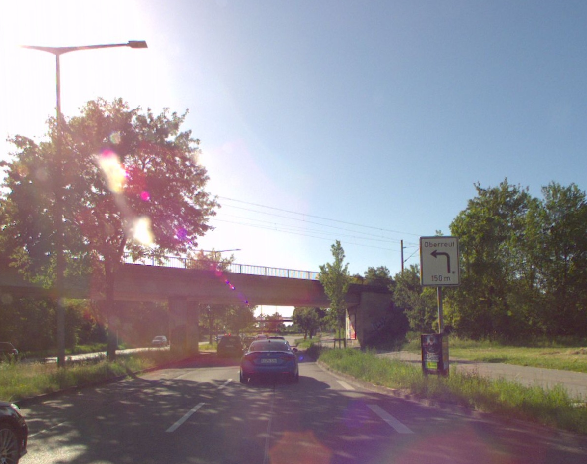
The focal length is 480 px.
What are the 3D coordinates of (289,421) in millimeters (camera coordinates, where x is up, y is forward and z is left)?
(-3242, 7901, 68)

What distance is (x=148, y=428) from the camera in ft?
23.5

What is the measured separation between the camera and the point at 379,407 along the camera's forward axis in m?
9.62

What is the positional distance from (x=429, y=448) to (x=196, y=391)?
25.3ft

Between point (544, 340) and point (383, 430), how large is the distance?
2973cm

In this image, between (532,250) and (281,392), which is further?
(532,250)

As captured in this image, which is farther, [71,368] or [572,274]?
[572,274]

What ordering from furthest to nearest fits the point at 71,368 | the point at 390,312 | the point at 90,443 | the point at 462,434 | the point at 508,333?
the point at 390,312
the point at 508,333
the point at 71,368
the point at 462,434
the point at 90,443

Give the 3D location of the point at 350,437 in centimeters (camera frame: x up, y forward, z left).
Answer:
(-297, 665, -85)

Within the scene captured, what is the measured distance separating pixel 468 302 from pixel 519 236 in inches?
387

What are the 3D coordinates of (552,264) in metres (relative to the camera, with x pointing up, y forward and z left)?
(-2.54, 36.38, -19.14)

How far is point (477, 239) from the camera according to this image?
117 ft

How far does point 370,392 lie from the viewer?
12.2 m

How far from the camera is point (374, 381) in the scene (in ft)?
44.8

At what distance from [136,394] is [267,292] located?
93.6 feet

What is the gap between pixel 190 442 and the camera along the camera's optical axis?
624 centimetres

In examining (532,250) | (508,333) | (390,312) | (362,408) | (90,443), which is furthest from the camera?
(390,312)

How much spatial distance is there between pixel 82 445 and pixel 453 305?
34629mm

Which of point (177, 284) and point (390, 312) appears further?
point (390, 312)

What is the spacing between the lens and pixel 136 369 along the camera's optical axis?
704 inches

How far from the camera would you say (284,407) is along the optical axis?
375 inches

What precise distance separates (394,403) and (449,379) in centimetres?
161

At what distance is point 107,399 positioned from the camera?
417 inches
